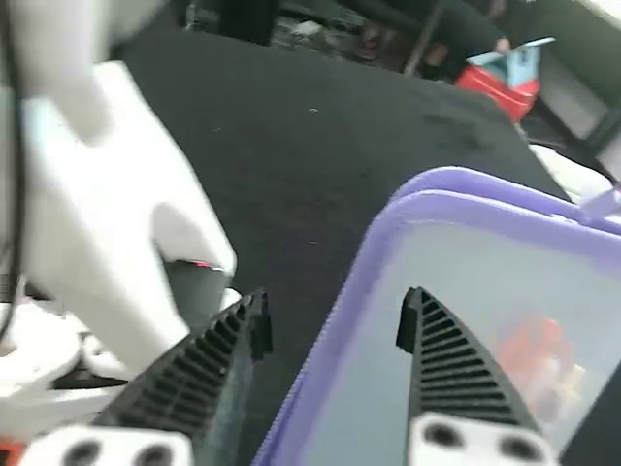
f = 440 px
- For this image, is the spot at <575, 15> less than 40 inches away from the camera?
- nope
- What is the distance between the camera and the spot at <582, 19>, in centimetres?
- 224.6 centimetres
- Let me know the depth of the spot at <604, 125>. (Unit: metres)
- 2.335 metres
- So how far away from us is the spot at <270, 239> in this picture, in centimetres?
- 37.6 centimetres
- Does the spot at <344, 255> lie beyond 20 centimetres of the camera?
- yep
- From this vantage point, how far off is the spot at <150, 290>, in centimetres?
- 13.4 centimetres
